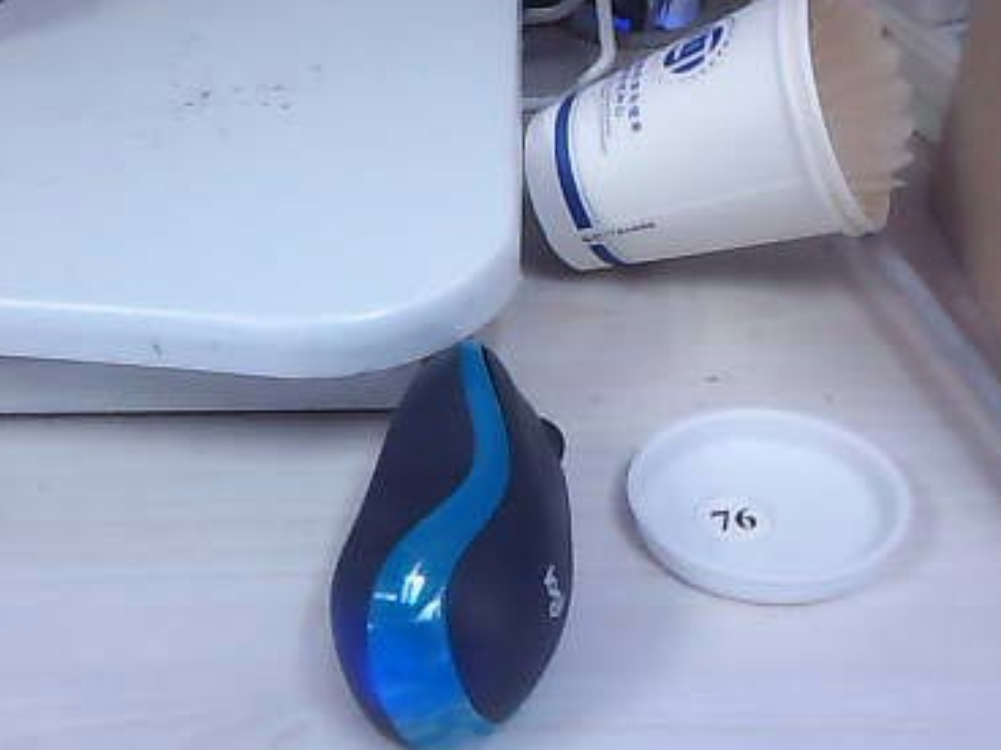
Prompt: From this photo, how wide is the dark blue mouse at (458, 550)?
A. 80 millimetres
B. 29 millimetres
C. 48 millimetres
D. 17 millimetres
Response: C

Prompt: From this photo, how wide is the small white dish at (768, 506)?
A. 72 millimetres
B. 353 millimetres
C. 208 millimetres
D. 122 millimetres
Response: A

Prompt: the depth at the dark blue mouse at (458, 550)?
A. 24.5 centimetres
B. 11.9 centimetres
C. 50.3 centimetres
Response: A

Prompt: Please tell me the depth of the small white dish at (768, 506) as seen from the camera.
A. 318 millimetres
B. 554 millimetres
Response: A

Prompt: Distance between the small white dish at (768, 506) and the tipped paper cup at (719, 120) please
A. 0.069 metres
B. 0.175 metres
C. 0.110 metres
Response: C

